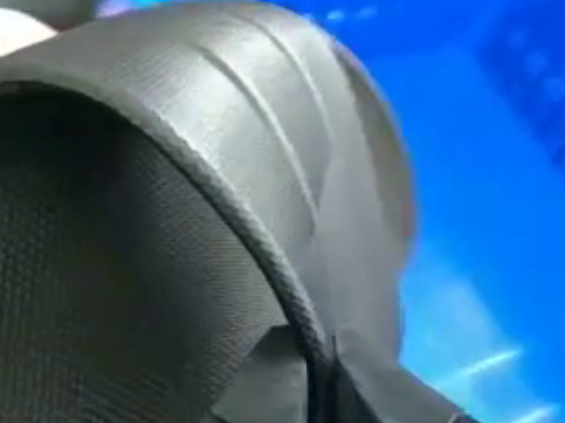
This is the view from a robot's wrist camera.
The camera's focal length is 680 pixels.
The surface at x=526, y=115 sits 65.7 cm from the camera.
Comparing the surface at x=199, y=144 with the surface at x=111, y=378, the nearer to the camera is the surface at x=199, y=144.
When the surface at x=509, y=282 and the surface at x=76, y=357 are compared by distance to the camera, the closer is the surface at x=76, y=357.
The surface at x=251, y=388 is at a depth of 8.1 cm.
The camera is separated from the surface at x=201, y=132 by 9.4 cm.
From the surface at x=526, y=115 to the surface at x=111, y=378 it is 60.3 cm.
